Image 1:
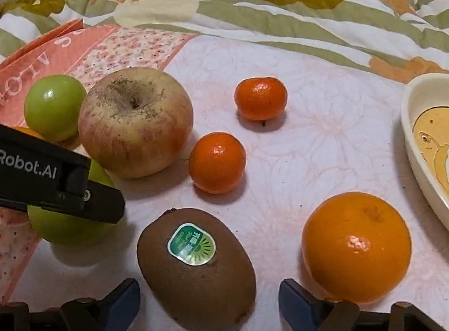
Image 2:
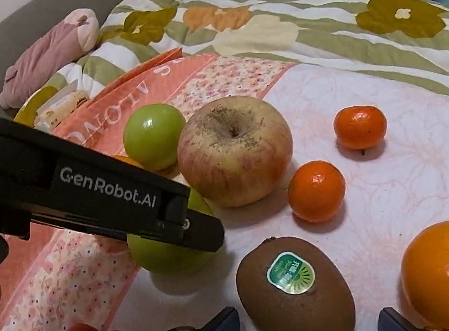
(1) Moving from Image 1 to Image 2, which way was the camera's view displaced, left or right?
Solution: left
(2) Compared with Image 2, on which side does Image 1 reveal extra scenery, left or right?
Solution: right
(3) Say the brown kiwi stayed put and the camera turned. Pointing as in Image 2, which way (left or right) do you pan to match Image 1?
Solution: right
